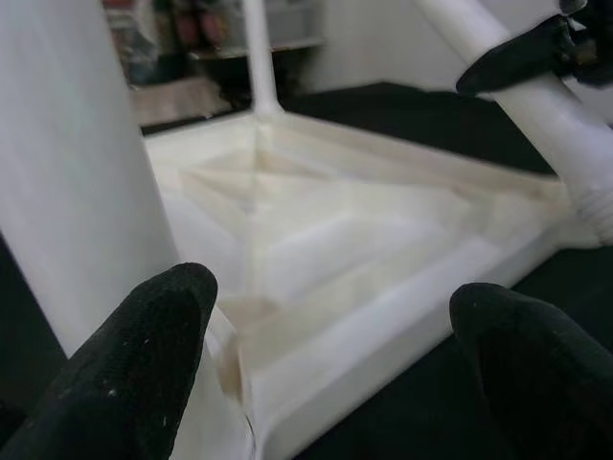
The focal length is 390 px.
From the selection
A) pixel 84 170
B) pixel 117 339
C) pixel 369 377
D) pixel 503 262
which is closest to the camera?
pixel 117 339

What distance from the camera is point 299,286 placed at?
267 millimetres

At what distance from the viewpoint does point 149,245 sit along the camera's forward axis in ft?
0.331

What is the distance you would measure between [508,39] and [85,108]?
240 mm

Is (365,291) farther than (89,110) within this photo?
Yes

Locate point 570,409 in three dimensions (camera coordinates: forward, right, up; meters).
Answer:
(0.063, 0.040, -0.028)

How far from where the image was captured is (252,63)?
62.4 cm

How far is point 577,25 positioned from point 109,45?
24.4 centimetres

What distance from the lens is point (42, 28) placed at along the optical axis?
75mm

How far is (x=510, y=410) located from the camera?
0.250ft

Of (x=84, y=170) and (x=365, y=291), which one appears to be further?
(x=365, y=291)

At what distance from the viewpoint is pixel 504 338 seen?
7.8 centimetres

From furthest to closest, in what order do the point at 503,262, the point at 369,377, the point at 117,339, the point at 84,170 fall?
the point at 503,262
the point at 369,377
the point at 84,170
the point at 117,339

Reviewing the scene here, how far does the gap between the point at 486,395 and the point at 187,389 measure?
0.062m

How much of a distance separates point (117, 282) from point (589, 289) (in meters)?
0.291

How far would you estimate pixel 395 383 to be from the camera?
0.211 m

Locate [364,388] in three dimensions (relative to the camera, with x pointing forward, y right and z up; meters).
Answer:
(0.203, 0.027, -0.081)

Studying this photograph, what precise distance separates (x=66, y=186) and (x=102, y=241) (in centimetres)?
1.5

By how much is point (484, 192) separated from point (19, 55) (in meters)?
0.339

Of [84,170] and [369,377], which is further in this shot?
[369,377]

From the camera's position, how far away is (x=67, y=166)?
0.274 ft

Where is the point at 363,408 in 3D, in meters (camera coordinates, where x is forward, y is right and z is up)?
(0.200, 0.026, -0.090)

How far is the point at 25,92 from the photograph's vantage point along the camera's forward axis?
0.076 meters
